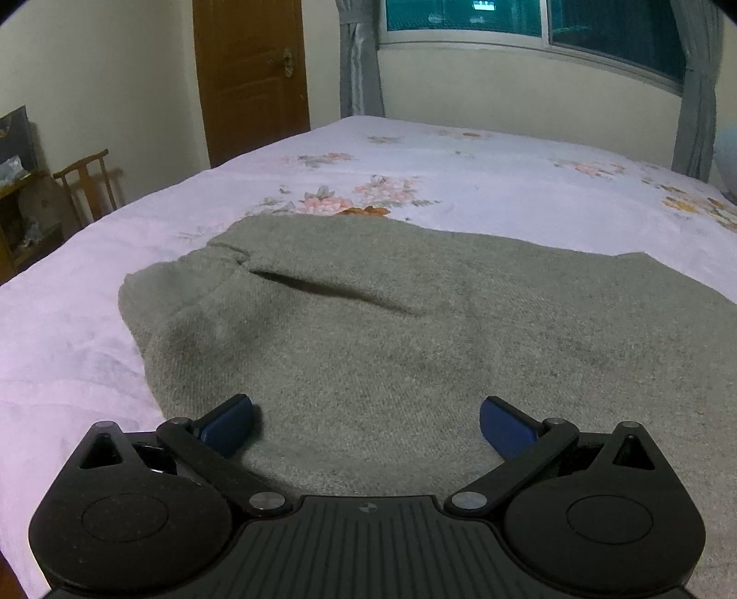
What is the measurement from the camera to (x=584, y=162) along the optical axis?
58.4cm

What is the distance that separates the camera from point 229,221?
35.4cm

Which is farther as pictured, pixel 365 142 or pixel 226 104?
pixel 226 104

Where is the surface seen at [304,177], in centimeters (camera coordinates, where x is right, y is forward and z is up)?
(-9.6, 47.5, 21.0)

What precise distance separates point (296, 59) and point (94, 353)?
1.912 metres

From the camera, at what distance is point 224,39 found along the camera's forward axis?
143.4cm

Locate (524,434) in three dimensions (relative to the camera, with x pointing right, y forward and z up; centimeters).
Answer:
(5.1, 10.1, -3.8)

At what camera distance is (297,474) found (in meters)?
0.107

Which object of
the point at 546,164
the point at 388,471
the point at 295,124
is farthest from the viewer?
the point at 295,124

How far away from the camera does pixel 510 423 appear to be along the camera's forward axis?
4.29 inches

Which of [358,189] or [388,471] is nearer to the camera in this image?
[388,471]

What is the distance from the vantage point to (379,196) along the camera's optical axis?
0.388 m

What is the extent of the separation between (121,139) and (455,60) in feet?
6.045

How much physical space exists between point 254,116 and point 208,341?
81.95 inches

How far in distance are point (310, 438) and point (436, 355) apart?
0.065m

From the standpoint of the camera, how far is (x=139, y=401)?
0.145 m

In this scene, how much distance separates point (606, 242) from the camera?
0.270 m

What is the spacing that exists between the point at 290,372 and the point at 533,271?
15.0 centimetres

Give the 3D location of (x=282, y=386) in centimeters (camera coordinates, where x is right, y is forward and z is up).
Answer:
(-3.7, 14.1, -2.9)

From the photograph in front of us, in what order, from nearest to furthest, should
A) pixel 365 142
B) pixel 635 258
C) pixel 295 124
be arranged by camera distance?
pixel 635 258, pixel 365 142, pixel 295 124

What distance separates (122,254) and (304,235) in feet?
0.804

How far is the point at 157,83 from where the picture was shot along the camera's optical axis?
1.448 m

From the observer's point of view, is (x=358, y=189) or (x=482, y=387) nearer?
(x=482, y=387)
